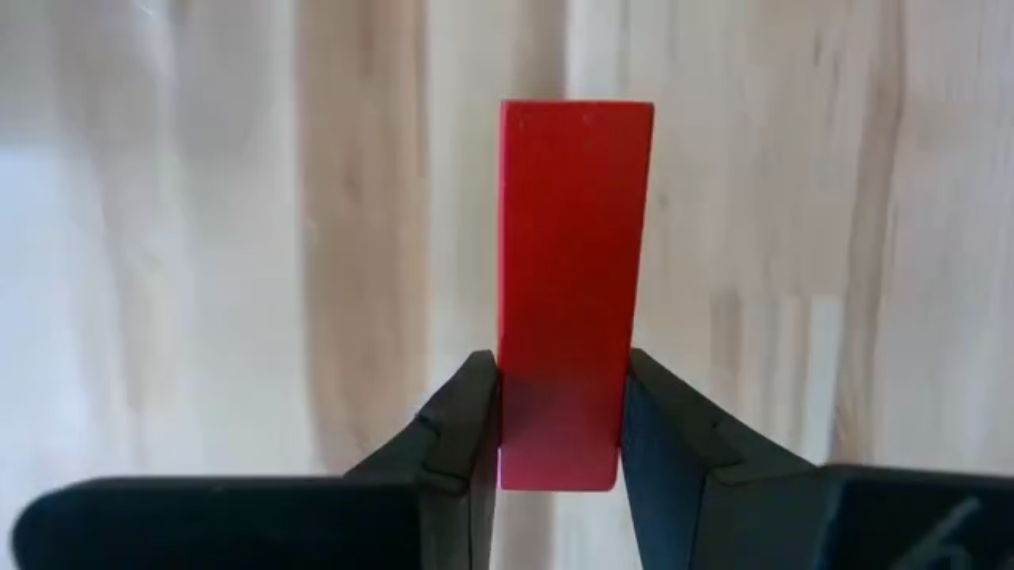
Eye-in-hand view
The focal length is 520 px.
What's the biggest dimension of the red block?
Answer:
70 mm.
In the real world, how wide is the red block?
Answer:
23 mm.
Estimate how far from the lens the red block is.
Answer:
82 mm.
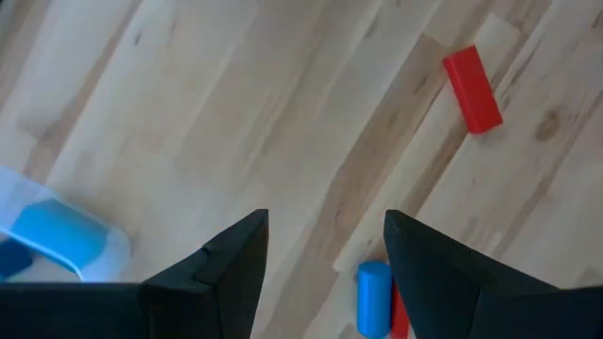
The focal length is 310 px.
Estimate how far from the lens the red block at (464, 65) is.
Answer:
264 mm.
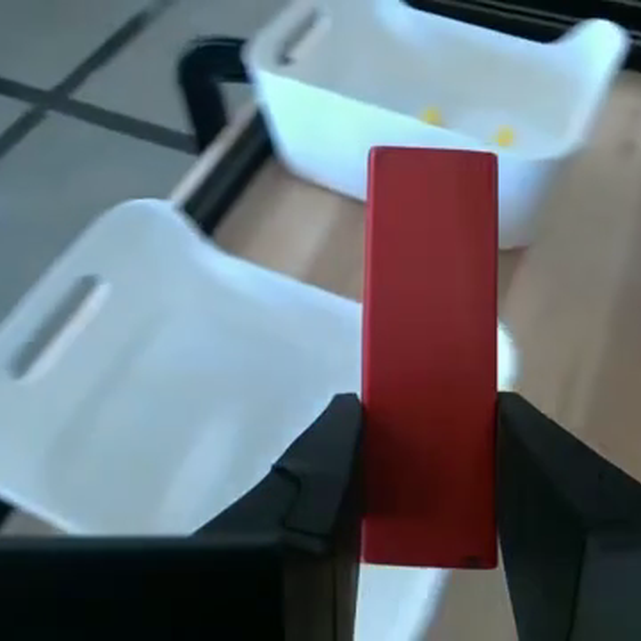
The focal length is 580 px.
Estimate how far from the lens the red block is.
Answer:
106 mm.
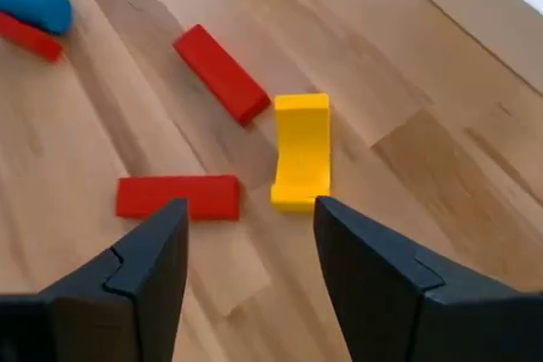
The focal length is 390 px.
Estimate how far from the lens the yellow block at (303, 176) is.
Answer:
210 mm.
